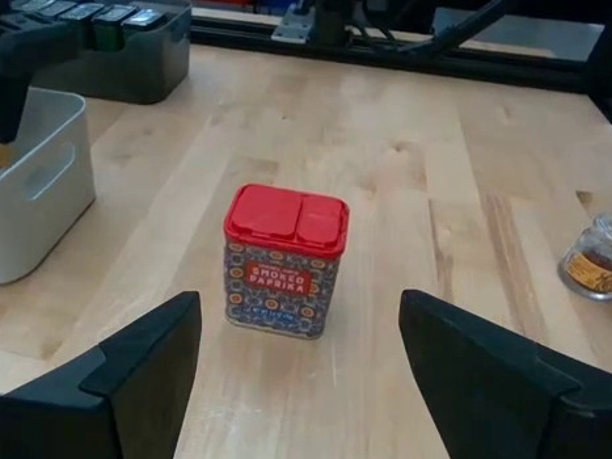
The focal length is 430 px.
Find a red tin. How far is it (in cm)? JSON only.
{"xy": [283, 260], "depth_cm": 22.8}
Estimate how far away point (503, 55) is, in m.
0.614
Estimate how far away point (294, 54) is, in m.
0.622
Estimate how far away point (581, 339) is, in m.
0.277
